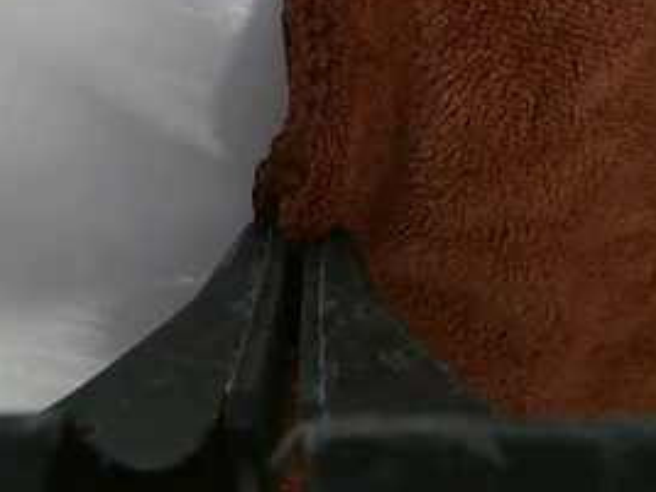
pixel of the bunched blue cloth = Not in this picture.
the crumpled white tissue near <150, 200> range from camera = Not in the image.
